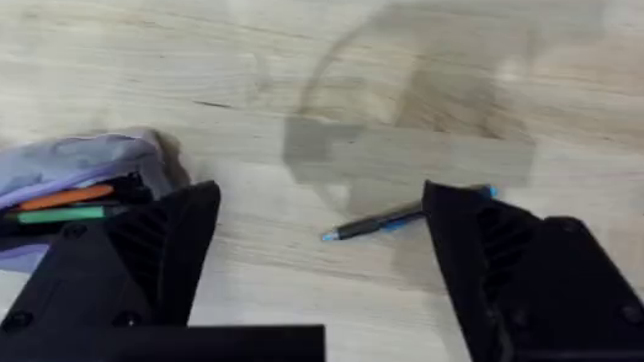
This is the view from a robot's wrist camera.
**How far is the spot at column 227, row 94 from where the picture was taken?
[1] 0.549 m
[2] 0.250 m
[3] 0.169 m
[4] 0.371 m**
4

**How far away does the pen at column 404, row 216 sit from the point where this was shot?
[1] 0.372 m
[2] 0.212 m**
1

**What's the range from the camera to the spot at column 605, row 216?
[1] 0.359 m
[2] 0.635 m**
1

**From this vantage point, how far off is the spot at column 192, row 143?
[1] 0.781 m
[2] 0.384 m
[3] 3.235 m
[4] 1.590 m**
2

**Say the depth of the spot at column 253, row 129.
[1] 0.375 m
[2] 0.650 m
[3] 0.217 m
[4] 0.125 m**
1

